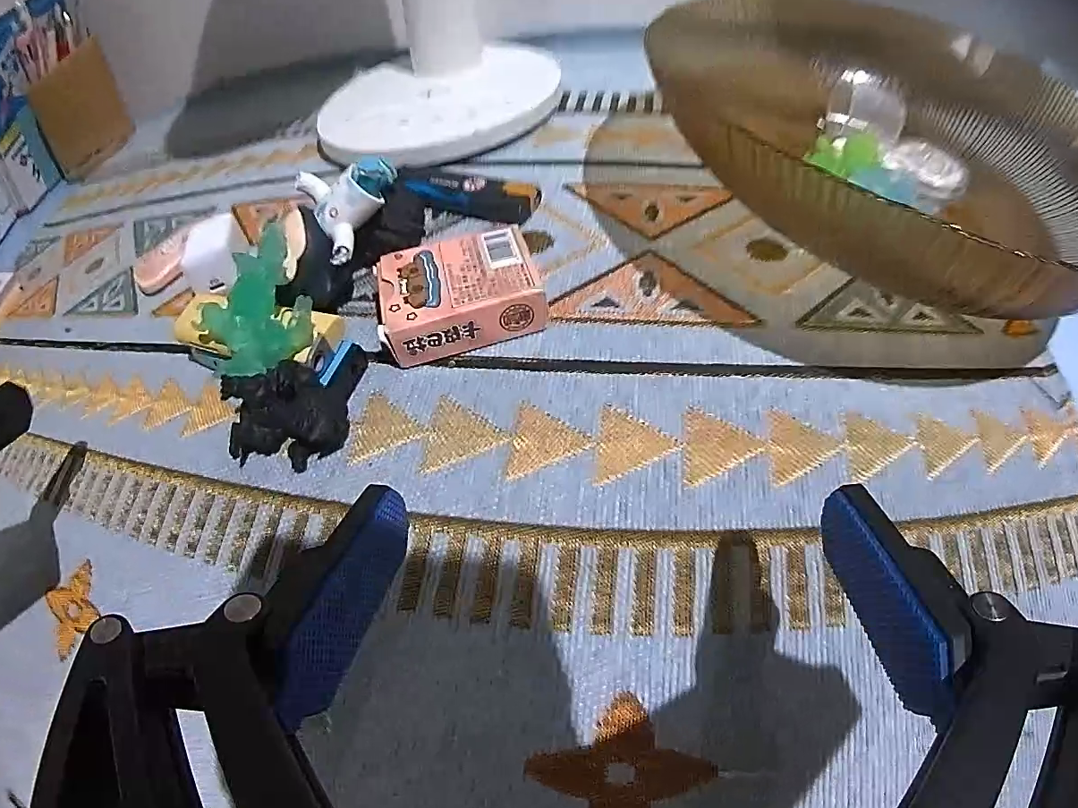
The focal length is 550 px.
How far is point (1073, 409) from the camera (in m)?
0.166
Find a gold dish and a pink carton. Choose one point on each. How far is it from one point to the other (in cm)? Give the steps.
Gold dish: pixel (1063, 223), depth ≈ 22.7 cm
Pink carton: pixel (457, 295), depth ≈ 18.1 cm
Difference across the image ≈ 31.0 cm
Depth difference = 22.7 - 18.1 = 4.6 cm
Straight-line distance = √(difference across the image² + depth difference²) = √(31.0² + 4.6²) = 31.3 cm
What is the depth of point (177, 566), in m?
0.130
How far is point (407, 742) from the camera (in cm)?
10.6
